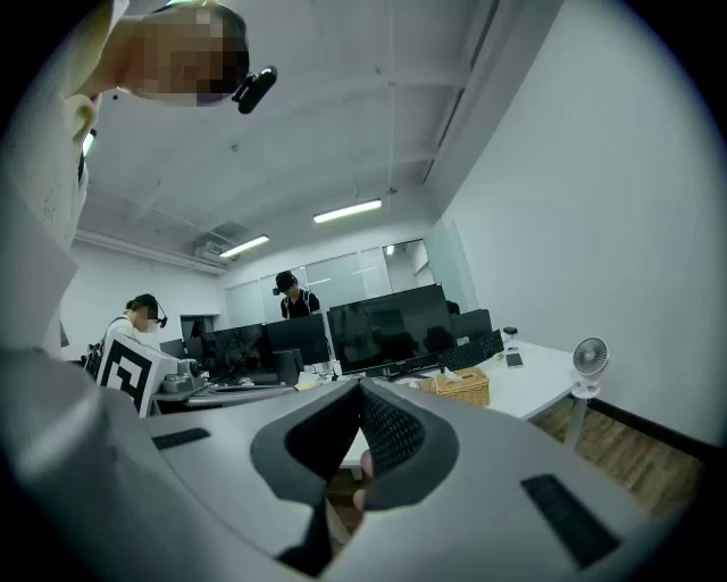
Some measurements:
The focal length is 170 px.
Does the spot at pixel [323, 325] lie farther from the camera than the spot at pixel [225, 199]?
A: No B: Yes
A: No

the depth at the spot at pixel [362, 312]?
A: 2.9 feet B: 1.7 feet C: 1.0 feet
A: 2.9 feet

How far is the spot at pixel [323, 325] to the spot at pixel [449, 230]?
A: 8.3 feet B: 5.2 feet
A: 8.3 feet

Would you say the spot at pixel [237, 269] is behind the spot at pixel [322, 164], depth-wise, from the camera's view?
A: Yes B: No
A: Yes

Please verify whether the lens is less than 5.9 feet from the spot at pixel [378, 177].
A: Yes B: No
B: No

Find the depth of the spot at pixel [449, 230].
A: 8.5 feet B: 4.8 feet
A: 8.5 feet

